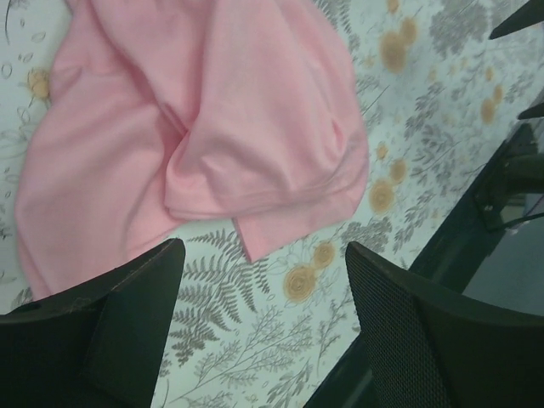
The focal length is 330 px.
### Please report the distance between the lens and pixel x=207, y=76.
1: 21.2 cm
2: 11.5 cm
3: 6.2 cm
1

### In this picture, how far from the camera is pixel x=417, y=201?
1: 14.7 cm
2: 30.2 cm
3: 21.0 cm
4: 43.3 cm
4

### Pixel x=291, y=382 closer than pixel x=63, y=237?
1: Yes
2: No
2

### Which of pixel x=359, y=384 or pixel x=372, y=298 is the shorter distance from the camera?
1: pixel x=359, y=384
2: pixel x=372, y=298
2

